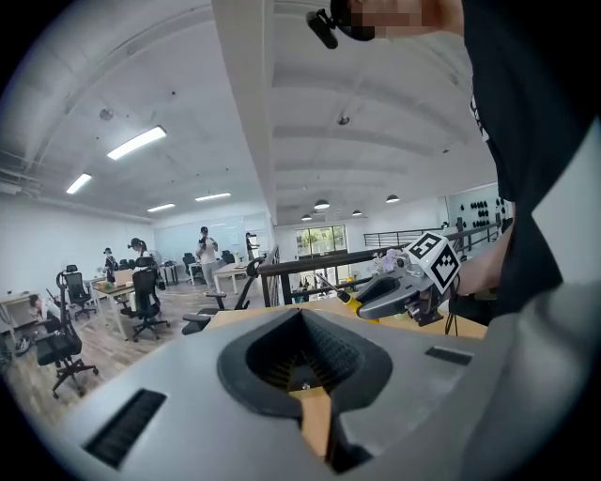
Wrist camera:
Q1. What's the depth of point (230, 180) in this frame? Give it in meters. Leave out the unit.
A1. 4.841

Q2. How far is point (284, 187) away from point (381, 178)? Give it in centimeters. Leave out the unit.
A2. 445.8

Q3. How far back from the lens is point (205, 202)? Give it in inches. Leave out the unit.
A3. 196.5

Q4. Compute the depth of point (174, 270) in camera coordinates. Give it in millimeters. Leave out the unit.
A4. 4421

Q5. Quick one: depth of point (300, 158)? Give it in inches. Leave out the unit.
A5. 159.8

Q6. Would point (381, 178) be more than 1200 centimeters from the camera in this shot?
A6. No.

